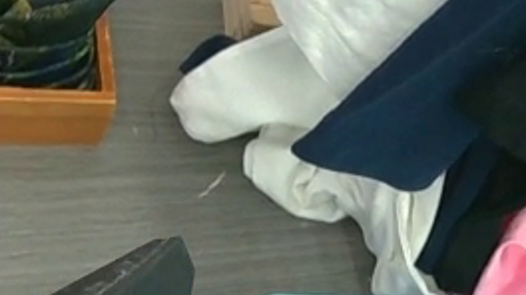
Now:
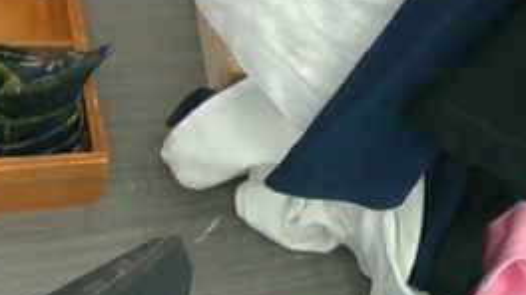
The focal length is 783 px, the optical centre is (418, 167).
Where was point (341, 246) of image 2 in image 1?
[348, 217]
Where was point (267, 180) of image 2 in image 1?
[294, 147]
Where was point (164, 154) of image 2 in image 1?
[173, 101]
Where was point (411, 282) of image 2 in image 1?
[418, 264]
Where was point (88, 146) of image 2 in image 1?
[96, 84]
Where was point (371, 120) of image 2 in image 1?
[419, 97]
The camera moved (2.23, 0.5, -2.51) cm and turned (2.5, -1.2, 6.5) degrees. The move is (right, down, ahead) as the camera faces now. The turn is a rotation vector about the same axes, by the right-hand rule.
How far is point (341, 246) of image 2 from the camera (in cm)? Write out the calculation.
In image 1: (348, 217)
Lens distortion: small
Corrected for the turn = (348, 217) rotated by (-2.5, 1.2, -6.5) degrees = (372, 258)
Parallax in x = 372 - 341 = 31 px
Pixels from centre = 372 - 418 = -46 px
Depth = (focal length * move right - pixels from centre * move ahead) / parallax = (783 * 2.23 - (-46) * (-2.51)) / 31 = (1746.09 - 115.46) / 31 = 1630.63 / 31 = 52.6 cm
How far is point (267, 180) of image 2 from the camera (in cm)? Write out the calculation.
In image 1: (294, 147)
Lens distortion: small
Corrected for the turn = (294, 147) rotated by (-2.5, 1.2, -6.5) degrees = (311, 194)
Parallax in x = 311 - 267 = 44 px
Pixels from centre = 311 - 418 = -107 px
Depth = (focal length * move right - pixels from centre * move ahead) / parallax = (783 * 2.23 - (-107) * (-2.51)) / 44 = (1746.09 - 268.57) / 44 = 1477.52 / 44 = 33.6 cm
